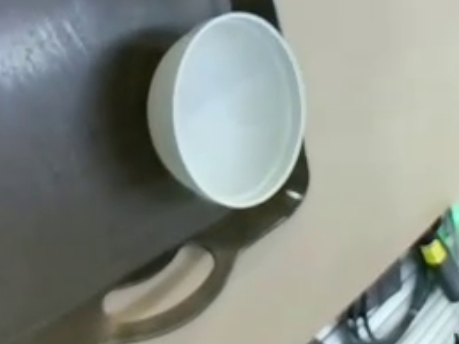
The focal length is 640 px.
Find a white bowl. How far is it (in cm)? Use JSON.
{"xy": [225, 93], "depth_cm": 40.8}
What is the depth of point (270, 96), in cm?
41.5
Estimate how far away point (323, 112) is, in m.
0.523
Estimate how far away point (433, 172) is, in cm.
67.8
